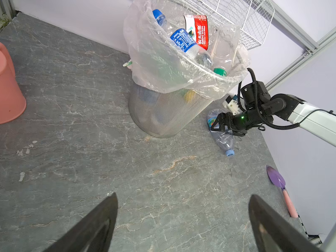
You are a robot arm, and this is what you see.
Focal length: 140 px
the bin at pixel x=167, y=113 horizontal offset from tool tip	Left by 1.1 inches.
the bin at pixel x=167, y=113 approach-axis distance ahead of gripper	11.1 inches.
